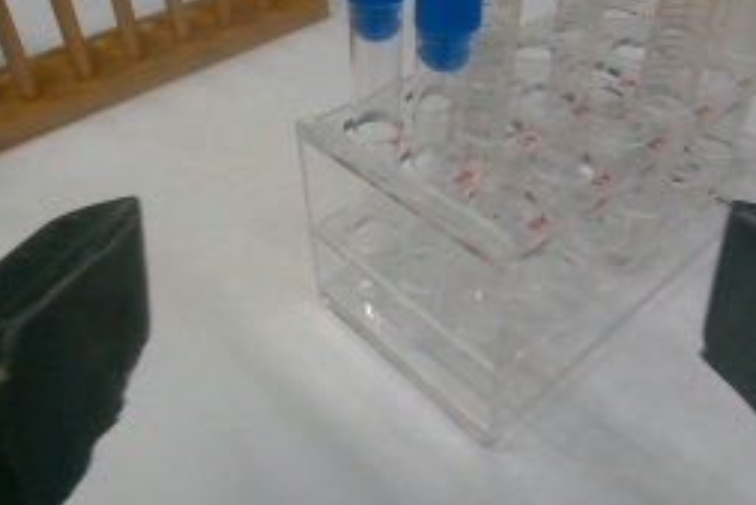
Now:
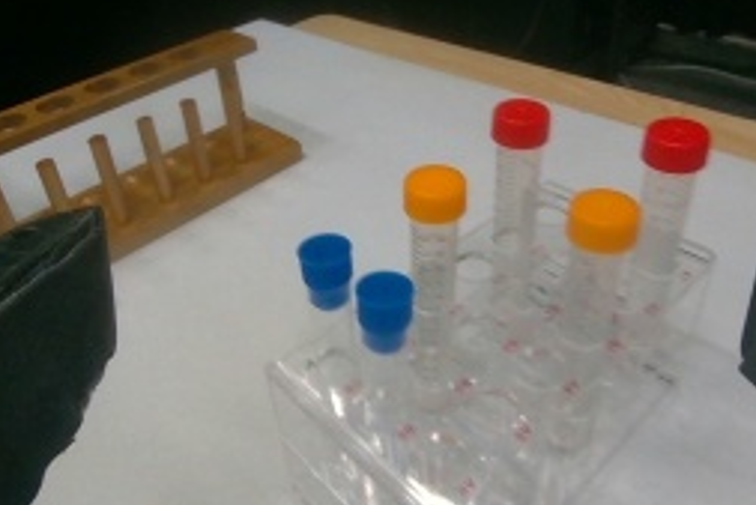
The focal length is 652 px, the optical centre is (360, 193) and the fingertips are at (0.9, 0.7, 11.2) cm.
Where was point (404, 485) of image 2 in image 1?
[466, 215]
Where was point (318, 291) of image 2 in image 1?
[365, 9]
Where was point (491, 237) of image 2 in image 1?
[553, 29]
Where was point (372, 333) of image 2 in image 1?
[431, 37]
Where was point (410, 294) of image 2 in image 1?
out of view
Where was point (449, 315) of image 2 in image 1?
[508, 86]
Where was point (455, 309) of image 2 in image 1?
[515, 81]
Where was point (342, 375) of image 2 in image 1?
[384, 134]
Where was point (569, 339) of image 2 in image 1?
[649, 104]
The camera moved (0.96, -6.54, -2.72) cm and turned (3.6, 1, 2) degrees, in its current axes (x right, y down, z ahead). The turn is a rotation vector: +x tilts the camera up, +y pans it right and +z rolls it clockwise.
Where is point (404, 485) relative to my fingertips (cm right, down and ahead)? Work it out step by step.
Same point in image 1: (466, 215)
Lens distortion: small
Corrected for the turn = (466, 215) rotated by (-3.6, -1, -2) degrees = (456, 253)
Shift in y = 253 - 485 = -232 px
Pixels from centre = 253 - 193 = 60 px
Depth = (focal length * move down - pixels from centre * move ahead) / shift = (652 * (-6.54) - 60 * (-2.72)) / (-232) = (-4264.08 - (-163.2)) / (-232) = -4100.88 / (-232) = 17.7 cm
Right of the camera = (x - centre x) * depth / focal length = (404 - 360) * 17.7 / 652 = 1.2 cm
Down from the camera = (y - centre y) * depth / focal length = (485 - 193) * 17.7 / 652 = 7.9 cm
From the fingertips = (right, down, depth) - fingertips = (1.2, 7.9, 17.7) - (0.9, 0.7, 11.2) = (0.3, 7.2, 6.5) cm
Would closing now pinch that exact spot? no
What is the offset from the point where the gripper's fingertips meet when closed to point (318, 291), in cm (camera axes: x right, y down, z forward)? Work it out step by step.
Same point in image 1: (365, 9)
Lens distortion: small
Corrected for the turn = (365, 9) rotated by (-3.6, -1, -2) degrees = (348, 53)
Shift in y = 53 - 291 = -238 px
Pixels from centre = 53 - 193 = -140 px
Depth = (focal length * move down - pixels from centre * move ahead) / shift = (652 * (-6.54) - (-140) * (-2.72)) / (-238) = (-4264.08 - 380.8) / (-238) = -4644.88 / (-238) = 19.5 cm
Right of the camera = (x - centre x) * depth / focal length = (318 - 360) * 19.5 / 652 = -1.3 cm
Down from the camera = (y - centre y) * depth / focal length = (291 - 193) * 19.5 / 652 = 2.9 cm
From the fingertips = (right, down, depth) - fingertips = (-1.3, 2.9, 19.5) - (0.9, 0.7, 11.2) = (-2.2, 2.2, 8.3) cm
Would closing now pinch that exact spot? no
